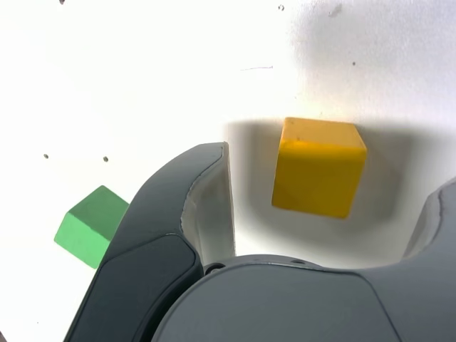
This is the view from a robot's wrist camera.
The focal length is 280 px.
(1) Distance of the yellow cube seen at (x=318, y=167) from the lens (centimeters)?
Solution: 13.6
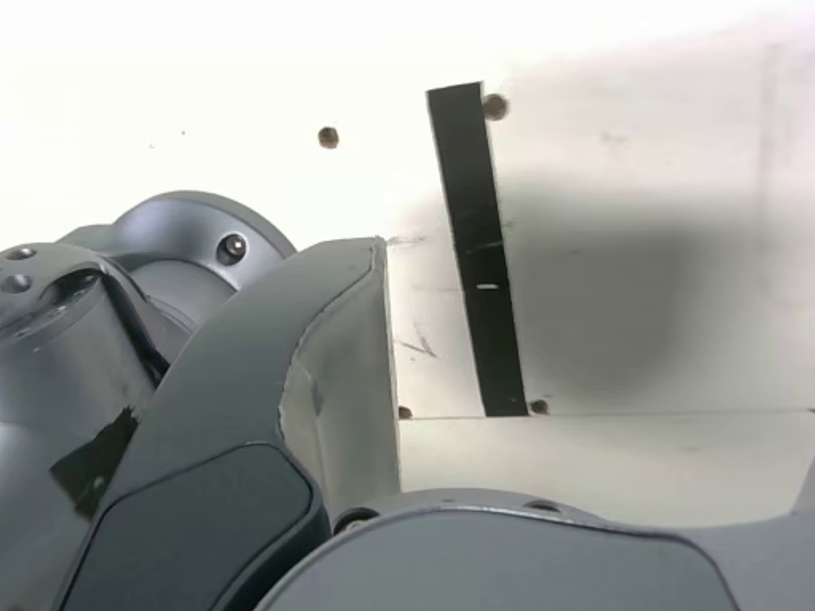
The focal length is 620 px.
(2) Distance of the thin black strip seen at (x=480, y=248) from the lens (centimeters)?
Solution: 25.0
